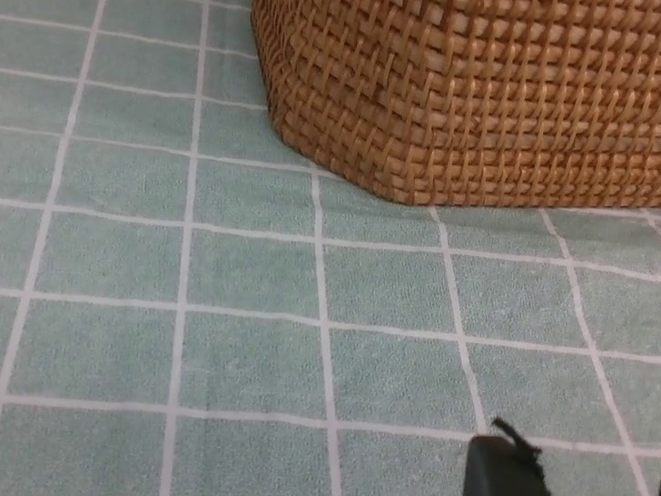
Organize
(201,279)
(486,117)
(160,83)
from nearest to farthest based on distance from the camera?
(201,279) → (486,117) → (160,83)

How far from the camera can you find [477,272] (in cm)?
30.2

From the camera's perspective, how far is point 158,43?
0.365 metres

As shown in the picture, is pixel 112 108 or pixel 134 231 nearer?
pixel 134 231

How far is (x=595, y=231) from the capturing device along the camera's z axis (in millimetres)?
337

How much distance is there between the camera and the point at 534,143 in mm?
313

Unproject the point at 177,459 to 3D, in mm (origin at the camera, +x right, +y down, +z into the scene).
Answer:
(-41, 57, 217)

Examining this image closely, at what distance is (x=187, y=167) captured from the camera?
30.7cm

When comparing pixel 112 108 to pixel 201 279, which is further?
pixel 112 108

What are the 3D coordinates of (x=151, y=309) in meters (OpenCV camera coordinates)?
(-0.056, 0.019, 0.253)

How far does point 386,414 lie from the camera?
245 mm

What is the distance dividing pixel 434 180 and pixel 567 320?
2.76 inches

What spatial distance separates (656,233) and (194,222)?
189mm

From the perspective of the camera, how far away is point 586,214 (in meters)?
0.343

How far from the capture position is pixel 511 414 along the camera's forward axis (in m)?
0.256

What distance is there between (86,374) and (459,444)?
0.111 meters

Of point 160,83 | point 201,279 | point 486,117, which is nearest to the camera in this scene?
point 201,279

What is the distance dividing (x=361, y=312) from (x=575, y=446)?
0.255 ft

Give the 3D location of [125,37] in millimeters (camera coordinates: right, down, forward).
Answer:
(-90, -93, 362)

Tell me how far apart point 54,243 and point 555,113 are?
183mm

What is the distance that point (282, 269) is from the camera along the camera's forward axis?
27.9cm

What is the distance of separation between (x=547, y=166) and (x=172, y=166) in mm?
143

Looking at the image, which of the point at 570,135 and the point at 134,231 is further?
the point at 570,135
